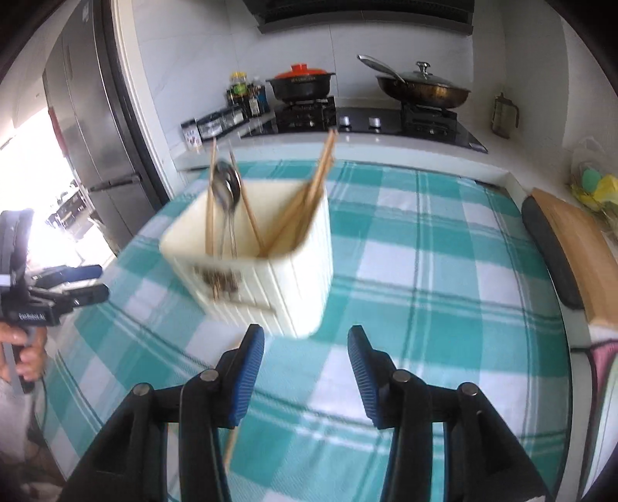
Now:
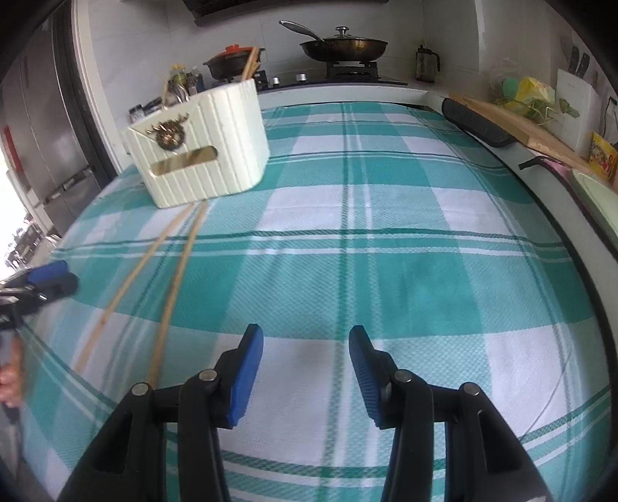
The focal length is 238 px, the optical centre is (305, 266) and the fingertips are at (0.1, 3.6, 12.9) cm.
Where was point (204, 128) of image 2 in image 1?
[260, 289]
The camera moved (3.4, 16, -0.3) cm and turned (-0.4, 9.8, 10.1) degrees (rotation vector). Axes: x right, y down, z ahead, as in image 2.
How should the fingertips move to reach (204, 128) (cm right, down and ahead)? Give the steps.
Same point in image 1: (260, 289)
Lens distortion: too large to triangulate
Depth by eye ≈ 18.3 cm
Right of the camera ≈ -9.6 cm
Down from the camera ≈ -13.2 cm
Offset = (right, down, depth) - fingertips = (-9.6, -13.2, 18.3) - (0.1, 3.6, 12.9) = (-9.7, -16.8, 5.4) cm
Is that point where the fingertips would close? no
